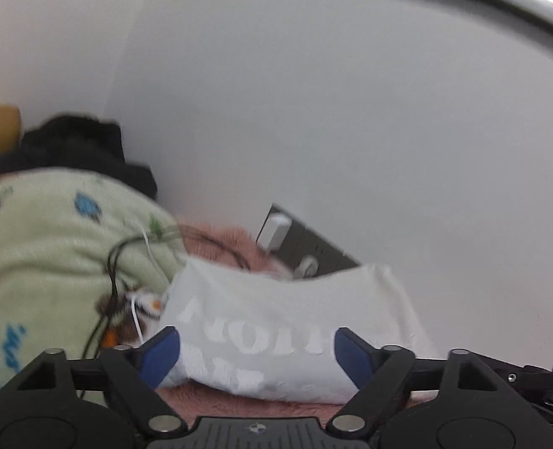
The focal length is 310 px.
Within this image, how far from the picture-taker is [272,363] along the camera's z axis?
0.781 feet

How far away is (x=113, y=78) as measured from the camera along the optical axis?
1046 mm

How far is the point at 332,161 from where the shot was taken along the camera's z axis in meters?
0.54

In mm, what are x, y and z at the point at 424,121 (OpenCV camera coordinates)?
(230, -165, 432)

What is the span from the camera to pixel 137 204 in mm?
486

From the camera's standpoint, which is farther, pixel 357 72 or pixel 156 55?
pixel 156 55

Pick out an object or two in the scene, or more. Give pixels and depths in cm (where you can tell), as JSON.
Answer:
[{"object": "white printed garment", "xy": [280, 330]}, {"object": "green patterned blanket", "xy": [45, 258], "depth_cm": 29.1}, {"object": "pink fuzzy blanket", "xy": [255, 401], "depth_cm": 23.9}]

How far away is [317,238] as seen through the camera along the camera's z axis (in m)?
0.56

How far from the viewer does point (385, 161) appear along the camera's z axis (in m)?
0.48

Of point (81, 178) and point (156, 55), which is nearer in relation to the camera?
point (81, 178)

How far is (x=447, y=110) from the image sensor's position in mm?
407

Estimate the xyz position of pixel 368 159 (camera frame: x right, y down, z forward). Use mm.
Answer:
(151, -108, 494)

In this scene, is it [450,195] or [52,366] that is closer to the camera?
[52,366]

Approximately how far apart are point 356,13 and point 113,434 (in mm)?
647

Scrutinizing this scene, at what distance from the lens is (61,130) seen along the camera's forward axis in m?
0.79

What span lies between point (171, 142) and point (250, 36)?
0.36m

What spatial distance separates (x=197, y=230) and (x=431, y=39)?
0.53 m

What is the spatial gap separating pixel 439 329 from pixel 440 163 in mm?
252
